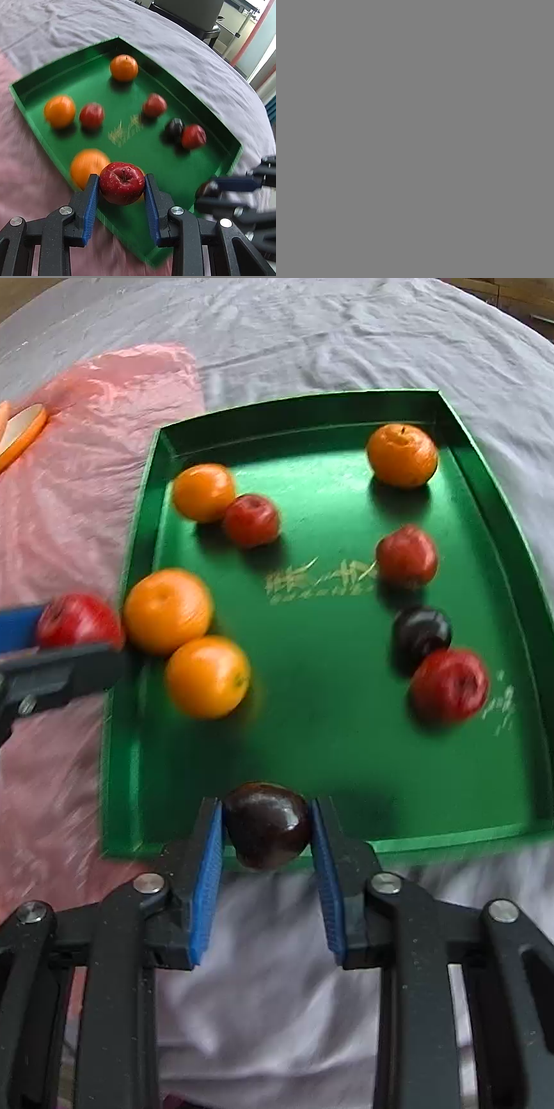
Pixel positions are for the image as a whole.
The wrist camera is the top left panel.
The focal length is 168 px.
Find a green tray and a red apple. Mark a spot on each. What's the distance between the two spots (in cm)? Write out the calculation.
Green tray: pixel (32, 104), depth ≈ 22.1 cm
Red apple: pixel (122, 186), depth ≈ 10.1 cm
Offset in the image plane ≈ 15.2 cm
Depth offset = 22.1 - 10.1 = 12.0 cm
Distance = √(offset in the image plane² + depth offset²) = √(15.2² + 12.0²) = 19.4 cm
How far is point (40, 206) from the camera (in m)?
0.159
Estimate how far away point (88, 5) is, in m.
0.401
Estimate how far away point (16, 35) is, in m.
0.295
